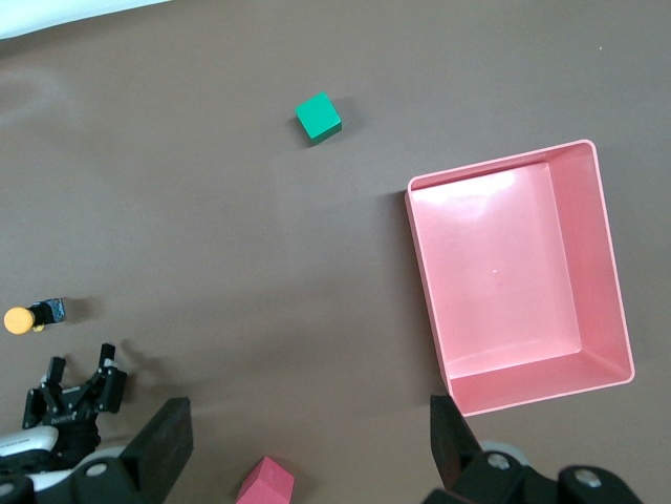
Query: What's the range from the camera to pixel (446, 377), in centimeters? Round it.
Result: 55 centimeters, roughly.
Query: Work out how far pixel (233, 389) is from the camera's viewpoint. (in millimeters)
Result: Its depth is about 639 millimeters.
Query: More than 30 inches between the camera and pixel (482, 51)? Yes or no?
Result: No
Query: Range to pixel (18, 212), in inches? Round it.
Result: Looks like 25 inches.
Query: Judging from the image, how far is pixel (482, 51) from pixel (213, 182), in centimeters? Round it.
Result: I get 45 centimeters.
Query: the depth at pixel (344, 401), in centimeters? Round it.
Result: Pixel (344, 401) sits about 64 centimeters away.
